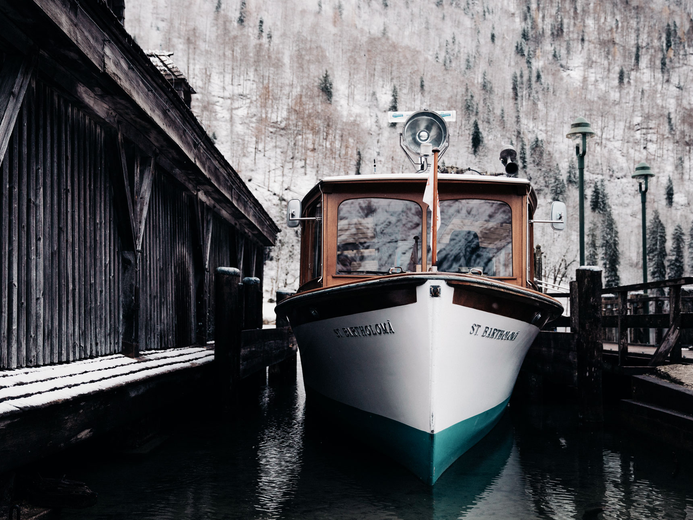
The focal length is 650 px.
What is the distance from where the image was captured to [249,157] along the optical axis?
209 ft

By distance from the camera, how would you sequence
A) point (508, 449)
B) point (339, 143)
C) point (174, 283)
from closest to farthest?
point (508, 449) → point (174, 283) → point (339, 143)

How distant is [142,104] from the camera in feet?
20.6

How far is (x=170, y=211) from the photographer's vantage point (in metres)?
9.50

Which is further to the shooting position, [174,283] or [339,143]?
[339,143]

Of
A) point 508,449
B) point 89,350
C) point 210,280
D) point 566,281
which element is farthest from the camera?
point 566,281

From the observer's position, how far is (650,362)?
8.42m

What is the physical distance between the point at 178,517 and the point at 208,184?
229 inches

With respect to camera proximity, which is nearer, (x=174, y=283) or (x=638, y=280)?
(x=174, y=283)

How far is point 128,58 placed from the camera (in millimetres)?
5854

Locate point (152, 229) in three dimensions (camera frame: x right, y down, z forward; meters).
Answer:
(-2.60, -0.42, 8.69)

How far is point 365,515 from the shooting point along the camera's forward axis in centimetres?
512

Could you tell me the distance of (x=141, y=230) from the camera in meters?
7.40

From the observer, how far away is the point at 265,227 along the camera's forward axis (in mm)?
15460

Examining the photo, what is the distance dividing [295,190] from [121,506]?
186ft

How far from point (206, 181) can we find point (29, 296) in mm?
4510

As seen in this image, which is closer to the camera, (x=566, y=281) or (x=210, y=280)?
(x=210, y=280)

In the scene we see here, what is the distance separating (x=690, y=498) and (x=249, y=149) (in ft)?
204

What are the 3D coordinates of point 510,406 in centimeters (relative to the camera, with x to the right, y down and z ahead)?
(284, 253, 1121)

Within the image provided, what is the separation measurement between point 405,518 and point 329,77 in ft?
254

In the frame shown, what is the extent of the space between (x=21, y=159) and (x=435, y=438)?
4176mm

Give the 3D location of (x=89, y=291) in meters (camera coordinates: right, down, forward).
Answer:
(-2.57, 0.31, 6.48)

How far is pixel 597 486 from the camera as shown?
6.05 meters
